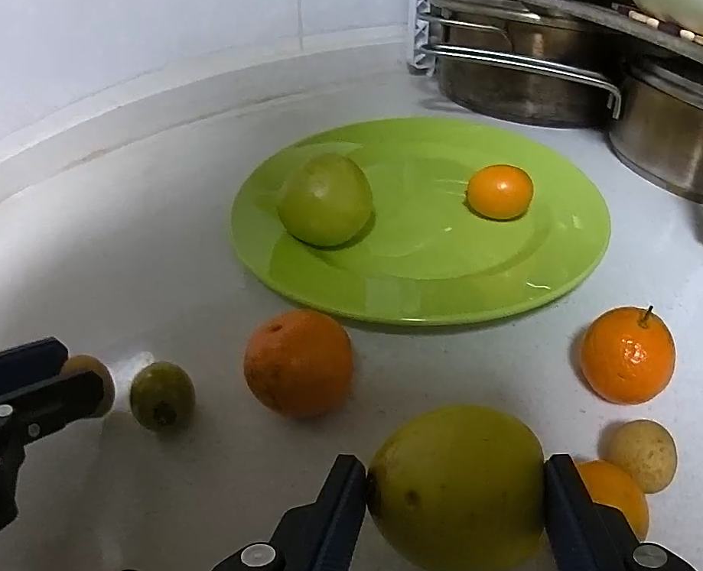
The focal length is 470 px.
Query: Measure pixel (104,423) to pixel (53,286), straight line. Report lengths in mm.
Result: 135 millimetres
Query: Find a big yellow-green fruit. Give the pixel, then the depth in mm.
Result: (459,488), 97 millimetres
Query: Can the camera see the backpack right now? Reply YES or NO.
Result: NO
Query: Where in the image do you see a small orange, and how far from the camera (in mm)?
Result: (613,492), 116 millimetres
